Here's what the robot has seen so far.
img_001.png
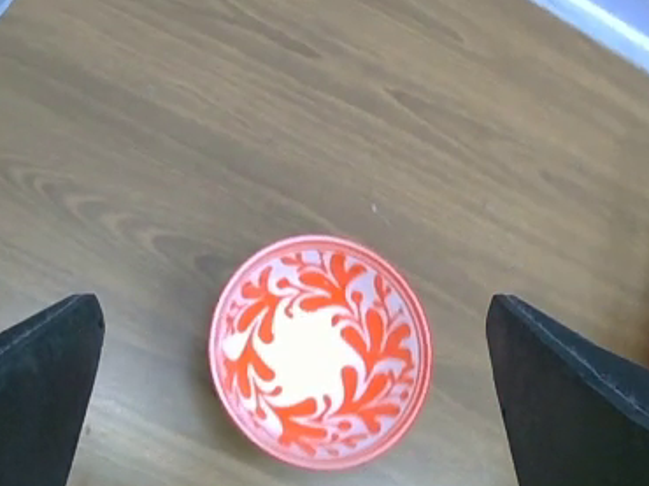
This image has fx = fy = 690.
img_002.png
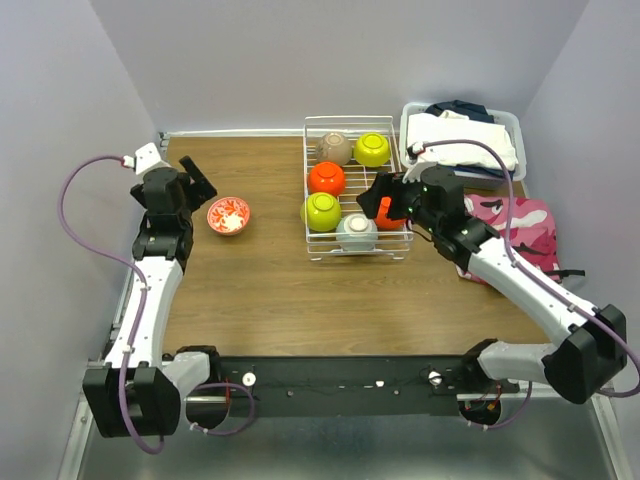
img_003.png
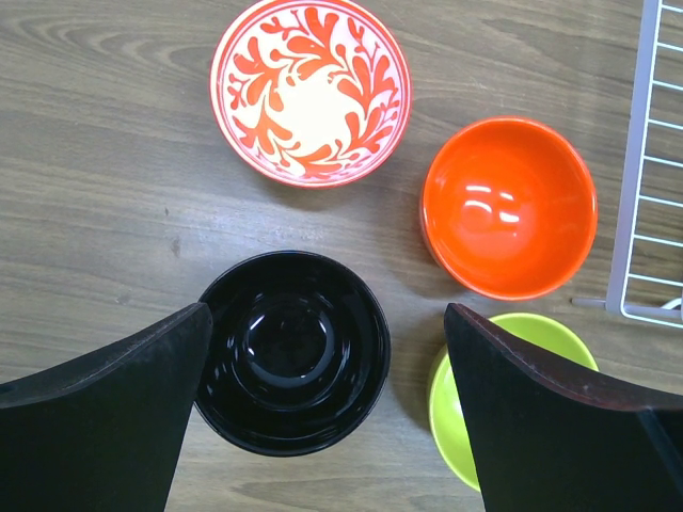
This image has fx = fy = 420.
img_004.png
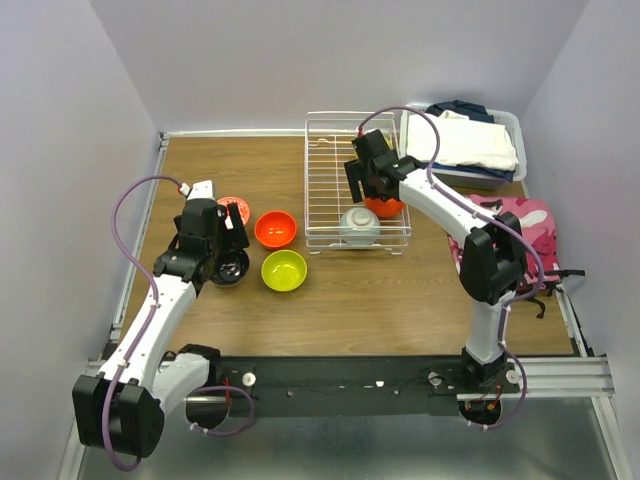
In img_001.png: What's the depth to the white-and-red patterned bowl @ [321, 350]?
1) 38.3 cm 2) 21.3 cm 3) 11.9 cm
1)

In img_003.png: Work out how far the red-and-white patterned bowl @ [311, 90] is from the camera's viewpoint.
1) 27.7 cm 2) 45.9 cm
1)

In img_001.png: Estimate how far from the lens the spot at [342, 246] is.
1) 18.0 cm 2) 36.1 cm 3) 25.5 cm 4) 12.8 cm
2)

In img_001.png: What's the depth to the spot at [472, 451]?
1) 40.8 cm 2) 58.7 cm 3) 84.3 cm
1)

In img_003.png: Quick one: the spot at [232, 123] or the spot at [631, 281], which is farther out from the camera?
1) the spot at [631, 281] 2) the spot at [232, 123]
1)

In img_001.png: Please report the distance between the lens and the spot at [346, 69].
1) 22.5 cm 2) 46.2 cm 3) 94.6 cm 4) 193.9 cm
2)

